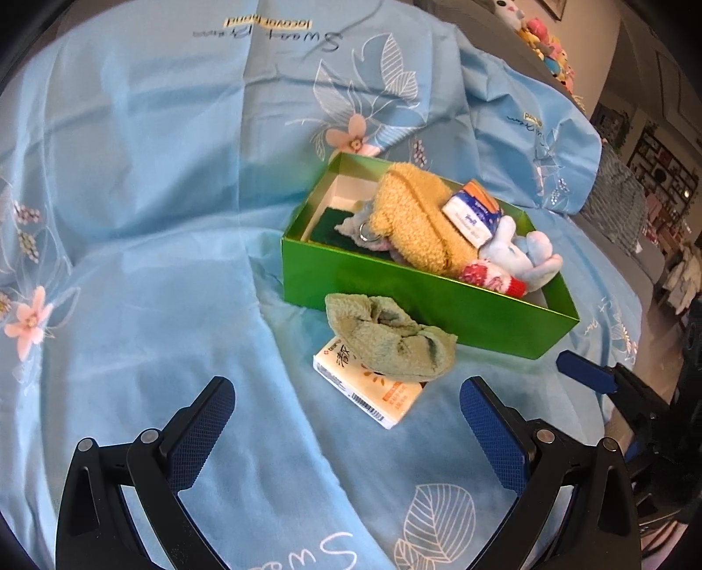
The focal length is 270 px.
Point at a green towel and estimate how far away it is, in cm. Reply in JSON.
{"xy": [390, 338], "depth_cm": 17.2}
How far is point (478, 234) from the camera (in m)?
0.226
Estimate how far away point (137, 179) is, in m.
0.210
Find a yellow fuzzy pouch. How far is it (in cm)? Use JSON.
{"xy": [413, 219], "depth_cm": 20.4}
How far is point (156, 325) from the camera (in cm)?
20.1
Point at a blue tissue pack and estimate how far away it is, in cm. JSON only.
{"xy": [471, 212], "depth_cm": 21.8}
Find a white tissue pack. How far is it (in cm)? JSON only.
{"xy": [376, 395], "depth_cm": 17.0}
